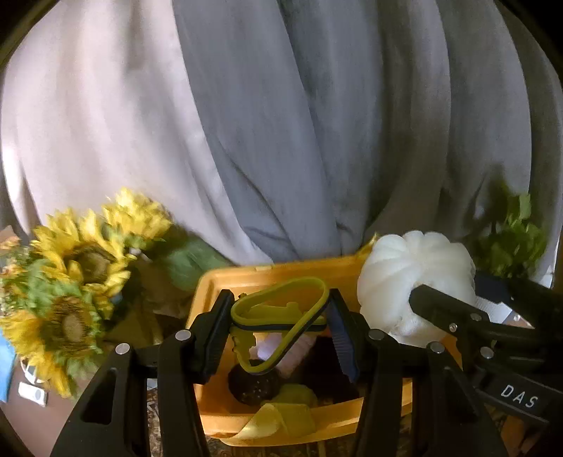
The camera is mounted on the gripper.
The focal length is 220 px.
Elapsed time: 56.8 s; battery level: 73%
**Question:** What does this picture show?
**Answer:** It shows black grippers working around an orange-yellow box of items, with sunflowers to one side and curtains behind.

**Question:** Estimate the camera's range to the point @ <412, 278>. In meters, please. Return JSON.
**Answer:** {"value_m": 0.114}

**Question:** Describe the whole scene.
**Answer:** Two black robotic arms or grippers reach in from the bottom and right, over an orange-yellow box holding several items. A puffy white object is by the gripper on the right, and yellow sunflowers stand on the left. Grey and whitish curtains hang across the background.

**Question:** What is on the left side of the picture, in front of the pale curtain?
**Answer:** It is a bunch of yellow sunflowers with green leaves.

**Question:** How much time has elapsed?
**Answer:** 56.8 s

